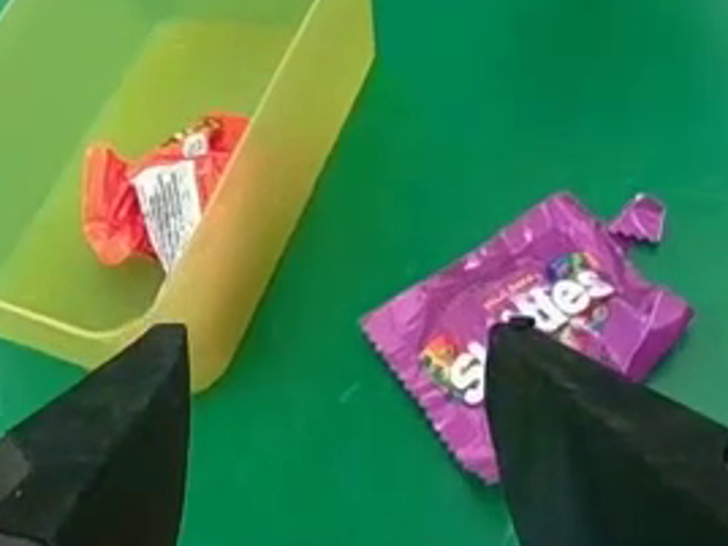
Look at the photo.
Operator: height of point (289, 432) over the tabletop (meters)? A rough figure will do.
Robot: It's 0.00 m up.
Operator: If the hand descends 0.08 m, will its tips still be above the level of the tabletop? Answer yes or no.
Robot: yes
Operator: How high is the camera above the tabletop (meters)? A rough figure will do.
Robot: It's 0.26 m up.
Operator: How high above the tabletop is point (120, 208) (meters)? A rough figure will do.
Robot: Its height is 0.03 m.
